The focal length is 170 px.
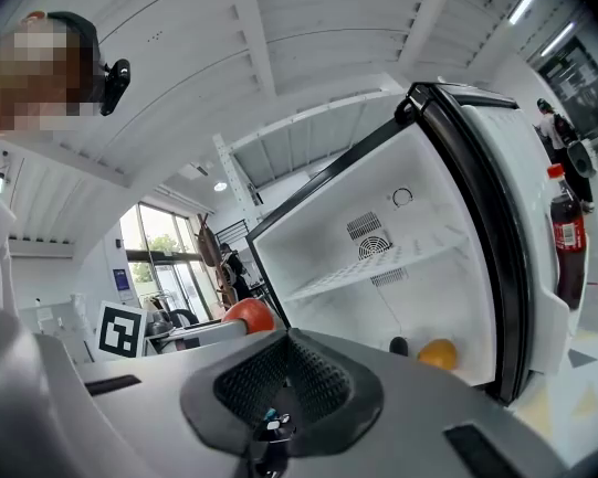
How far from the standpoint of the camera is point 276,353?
0.281ft

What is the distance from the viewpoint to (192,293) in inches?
176.18

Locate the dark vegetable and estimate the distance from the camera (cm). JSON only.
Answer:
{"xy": [400, 347], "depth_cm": 30.7}

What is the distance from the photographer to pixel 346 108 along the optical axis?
89.4cm

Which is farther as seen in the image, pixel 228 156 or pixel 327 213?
pixel 228 156

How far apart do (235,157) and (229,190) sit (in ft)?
18.94

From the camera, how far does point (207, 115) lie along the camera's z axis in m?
1.36

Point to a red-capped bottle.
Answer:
[565,239]

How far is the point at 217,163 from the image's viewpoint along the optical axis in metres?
4.49

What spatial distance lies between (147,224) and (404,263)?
5679mm

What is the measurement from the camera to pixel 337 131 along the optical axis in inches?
44.10

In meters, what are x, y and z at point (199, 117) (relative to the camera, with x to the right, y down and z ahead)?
(-0.992, -1.263, 1.340)

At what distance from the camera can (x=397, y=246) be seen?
0.39 metres

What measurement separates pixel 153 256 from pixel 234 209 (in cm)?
342.4

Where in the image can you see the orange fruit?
[436,351]

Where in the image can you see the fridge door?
(509,219)

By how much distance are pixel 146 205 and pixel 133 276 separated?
2.42 meters

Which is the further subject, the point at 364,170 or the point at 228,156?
the point at 228,156

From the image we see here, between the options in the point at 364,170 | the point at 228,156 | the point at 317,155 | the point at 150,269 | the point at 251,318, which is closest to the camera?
the point at 251,318

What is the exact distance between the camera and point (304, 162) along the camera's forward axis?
53.89 inches

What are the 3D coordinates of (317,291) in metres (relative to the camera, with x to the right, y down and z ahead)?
(0.037, 0.102, 0.311)
